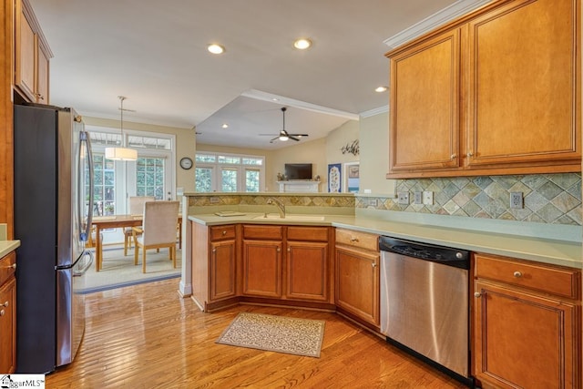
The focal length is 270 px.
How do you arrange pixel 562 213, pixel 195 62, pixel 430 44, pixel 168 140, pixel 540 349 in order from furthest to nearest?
1. pixel 168 140
2. pixel 195 62
3. pixel 430 44
4. pixel 562 213
5. pixel 540 349

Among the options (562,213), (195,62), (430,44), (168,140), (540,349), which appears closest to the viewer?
(540,349)

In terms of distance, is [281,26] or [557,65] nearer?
[557,65]

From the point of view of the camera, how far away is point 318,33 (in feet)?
7.71

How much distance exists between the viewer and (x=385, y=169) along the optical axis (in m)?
4.91

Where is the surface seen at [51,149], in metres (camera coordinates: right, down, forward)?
(-1.43, -0.27, 1.62)

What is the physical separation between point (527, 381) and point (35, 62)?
3628 mm

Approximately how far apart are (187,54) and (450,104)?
2441mm

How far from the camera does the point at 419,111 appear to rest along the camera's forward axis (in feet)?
6.75

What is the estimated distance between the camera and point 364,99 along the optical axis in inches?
167

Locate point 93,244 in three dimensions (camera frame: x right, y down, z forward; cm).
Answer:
(-356, 90, 489)

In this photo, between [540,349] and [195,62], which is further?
[195,62]

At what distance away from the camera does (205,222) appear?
2.43m

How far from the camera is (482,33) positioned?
173 cm

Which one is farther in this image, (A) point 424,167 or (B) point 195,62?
(B) point 195,62

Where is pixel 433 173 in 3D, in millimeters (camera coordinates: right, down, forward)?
(1035, -153, 1987)

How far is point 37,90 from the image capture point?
6.66 feet

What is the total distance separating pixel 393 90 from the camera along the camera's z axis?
2.24 metres

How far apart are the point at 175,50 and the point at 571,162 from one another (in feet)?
10.3

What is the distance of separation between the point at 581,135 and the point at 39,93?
352cm

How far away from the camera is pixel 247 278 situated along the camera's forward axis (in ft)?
8.56

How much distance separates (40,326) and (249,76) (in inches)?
116

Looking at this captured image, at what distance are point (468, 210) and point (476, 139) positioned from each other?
589 mm
